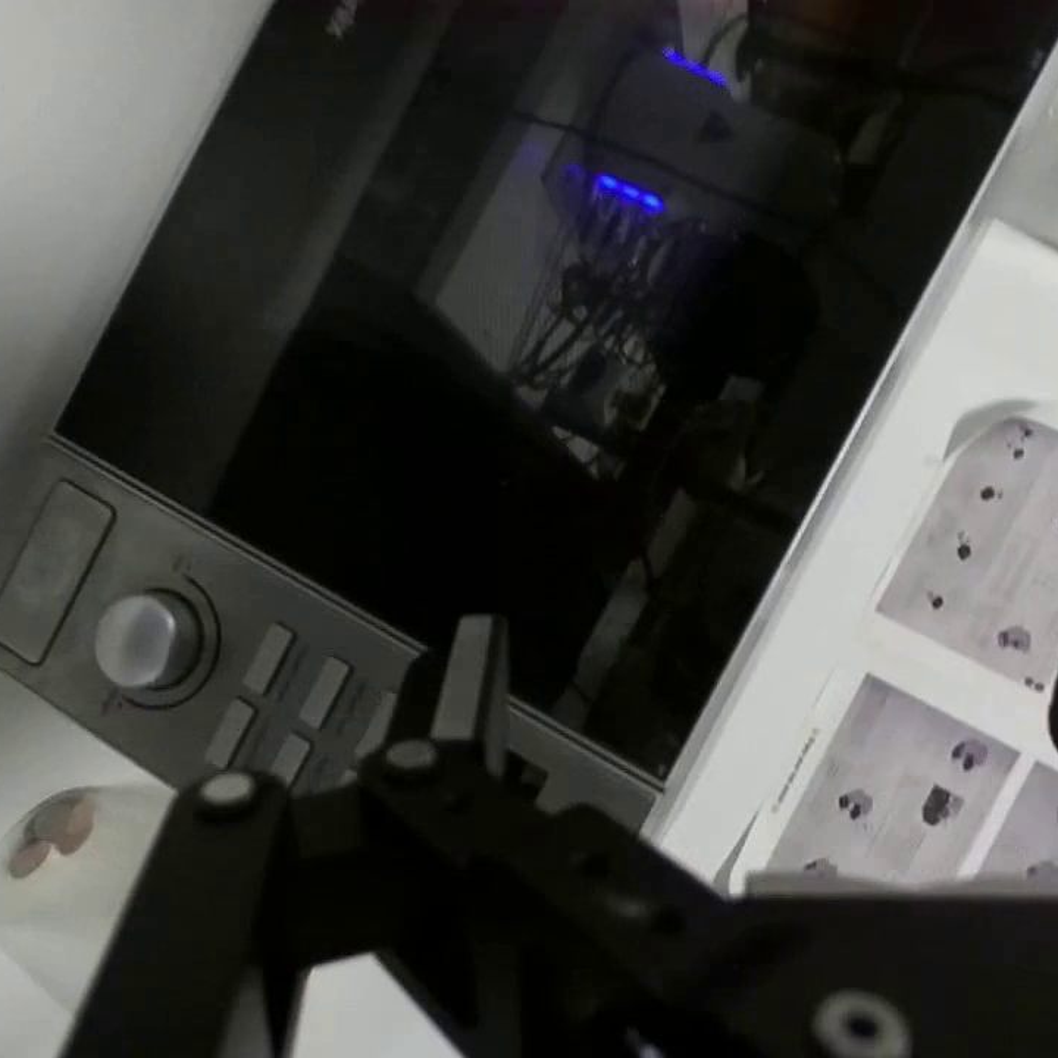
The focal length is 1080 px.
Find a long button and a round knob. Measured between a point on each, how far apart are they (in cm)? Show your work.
Long button: pixel (334, 673), depth ≈ 31.4 cm
Round knob: pixel (152, 626), depth ≈ 31.9 cm
Difference in the image plane ≈ 5.7 cm
Depth difference = 31.9 - 31.4 = 0.5 cm
Distance = sqrt(difference in the image plane^2 + depth difference^2) = sqrt(5.7^2 + 0.5^2) = 5.7 cm
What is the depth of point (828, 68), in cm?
30.3
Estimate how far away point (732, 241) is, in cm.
30.5
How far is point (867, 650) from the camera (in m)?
0.704
